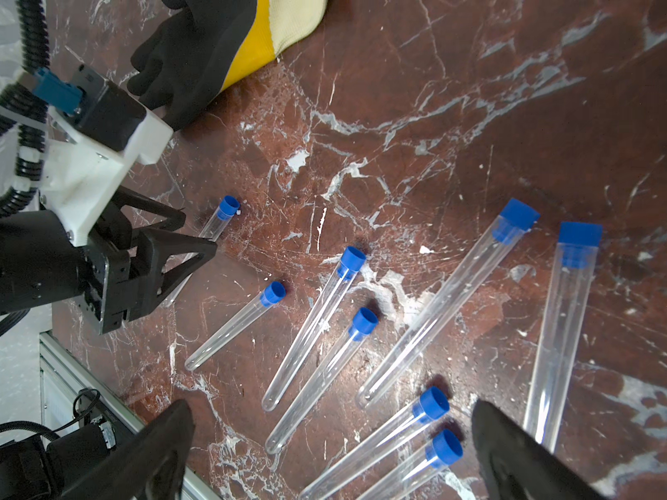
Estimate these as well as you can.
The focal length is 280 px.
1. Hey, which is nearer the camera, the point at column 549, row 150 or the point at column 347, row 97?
The point at column 549, row 150
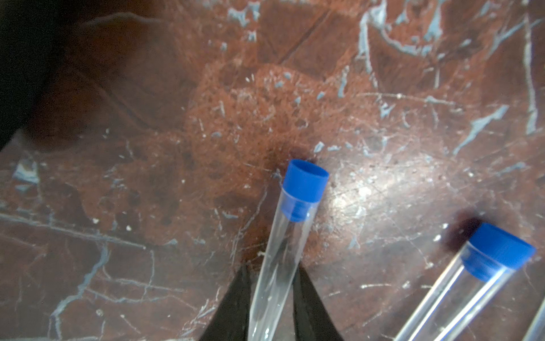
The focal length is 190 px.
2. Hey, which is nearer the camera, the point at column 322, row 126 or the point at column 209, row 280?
The point at column 322, row 126
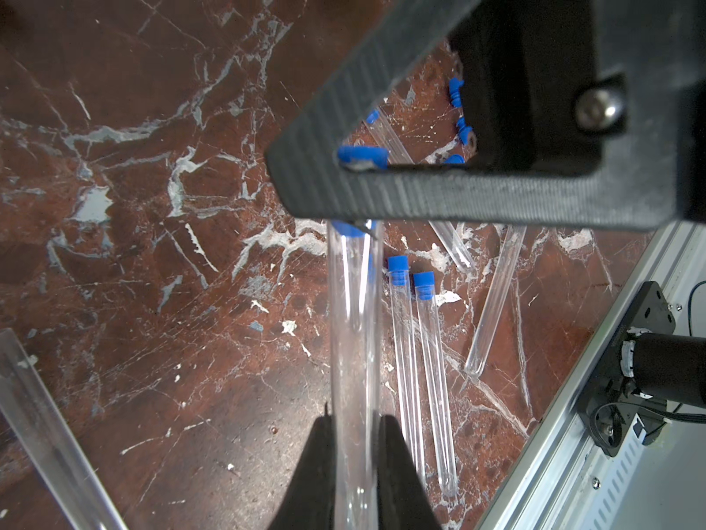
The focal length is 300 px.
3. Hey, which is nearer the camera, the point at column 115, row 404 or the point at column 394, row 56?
The point at column 394, row 56
